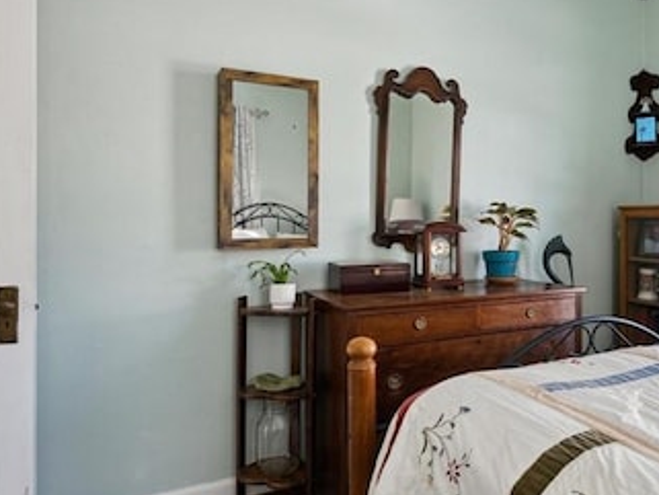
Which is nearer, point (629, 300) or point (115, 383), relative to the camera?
point (115, 383)

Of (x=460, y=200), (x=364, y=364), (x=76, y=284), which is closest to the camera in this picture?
(x=364, y=364)

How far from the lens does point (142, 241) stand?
2.38 metres

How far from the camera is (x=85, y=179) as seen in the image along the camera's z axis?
2.31m

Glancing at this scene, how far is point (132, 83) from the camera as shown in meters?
2.35

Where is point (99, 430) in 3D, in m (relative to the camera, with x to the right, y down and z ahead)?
(-0.83, 0.68, 2.37)

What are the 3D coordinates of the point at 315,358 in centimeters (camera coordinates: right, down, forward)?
(-4, 46, 244)

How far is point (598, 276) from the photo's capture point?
3.17 meters

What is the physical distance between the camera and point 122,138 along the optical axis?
234 cm

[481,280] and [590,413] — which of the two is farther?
[481,280]

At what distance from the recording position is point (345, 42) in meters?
2.61

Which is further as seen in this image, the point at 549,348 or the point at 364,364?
the point at 549,348

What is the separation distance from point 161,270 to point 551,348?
1.68m

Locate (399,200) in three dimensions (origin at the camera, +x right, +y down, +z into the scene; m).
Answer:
(0.35, -0.23, 2.70)

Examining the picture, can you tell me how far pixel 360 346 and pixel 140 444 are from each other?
4.28 feet

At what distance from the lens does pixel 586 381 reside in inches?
51.3

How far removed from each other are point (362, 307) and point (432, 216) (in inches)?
32.4

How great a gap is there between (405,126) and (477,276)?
0.87 m

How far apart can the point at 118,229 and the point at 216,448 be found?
0.97 meters

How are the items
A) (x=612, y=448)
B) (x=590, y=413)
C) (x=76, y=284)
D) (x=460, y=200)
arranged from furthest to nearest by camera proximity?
(x=460, y=200) > (x=76, y=284) > (x=590, y=413) > (x=612, y=448)

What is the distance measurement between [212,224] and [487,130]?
1.48 metres

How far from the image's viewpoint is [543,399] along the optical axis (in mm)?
1177

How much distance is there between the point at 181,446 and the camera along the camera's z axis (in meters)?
2.46
